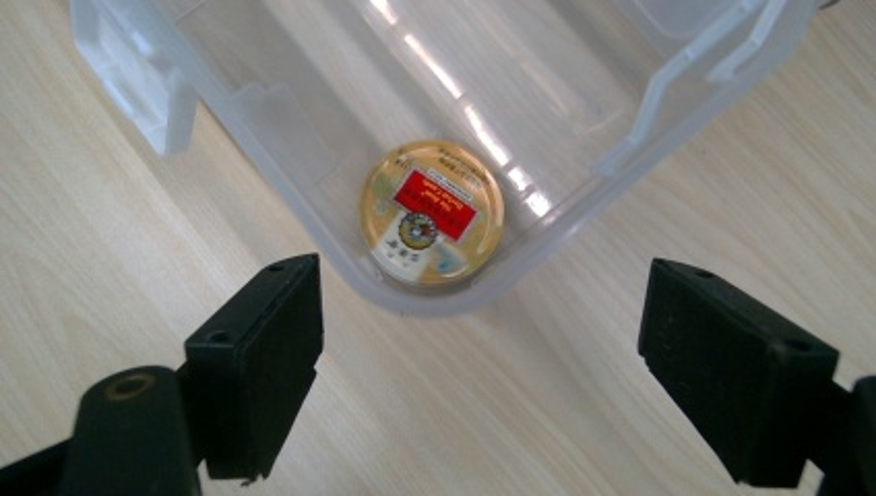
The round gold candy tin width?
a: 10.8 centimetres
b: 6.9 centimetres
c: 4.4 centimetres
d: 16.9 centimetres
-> b
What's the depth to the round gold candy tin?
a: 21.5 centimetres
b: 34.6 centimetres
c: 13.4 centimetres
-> a
